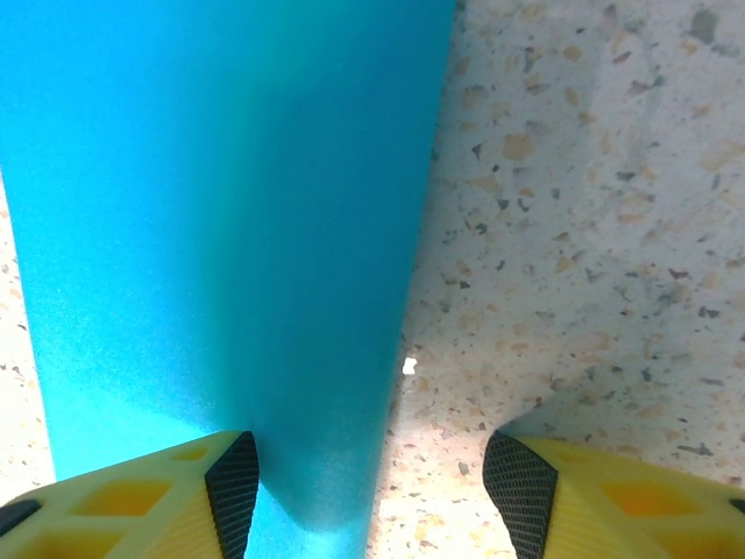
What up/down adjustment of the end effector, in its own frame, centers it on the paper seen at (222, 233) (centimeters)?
up by 4.2
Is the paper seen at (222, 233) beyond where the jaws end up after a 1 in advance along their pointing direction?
no
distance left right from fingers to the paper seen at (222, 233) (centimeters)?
left by 3.0
